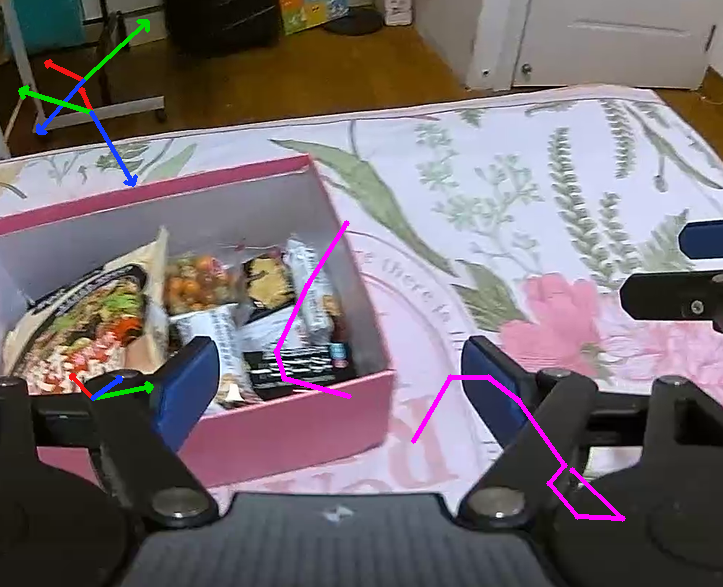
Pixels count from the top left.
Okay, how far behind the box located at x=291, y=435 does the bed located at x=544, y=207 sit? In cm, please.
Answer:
Depth difference is 22.3 centimetres.
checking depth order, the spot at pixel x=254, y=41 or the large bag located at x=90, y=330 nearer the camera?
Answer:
The large bag located at x=90, y=330, by the look of it.
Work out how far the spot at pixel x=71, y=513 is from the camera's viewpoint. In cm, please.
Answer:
Somewhere near 5.6 centimetres.
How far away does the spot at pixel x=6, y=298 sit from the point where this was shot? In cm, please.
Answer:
38.9 centimetres, roughly.
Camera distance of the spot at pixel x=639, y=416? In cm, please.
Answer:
It's 9.2 centimetres away.
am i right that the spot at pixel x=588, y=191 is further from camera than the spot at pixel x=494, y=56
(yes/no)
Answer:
No.
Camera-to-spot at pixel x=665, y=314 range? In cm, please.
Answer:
Depth: 18.6 centimetres.
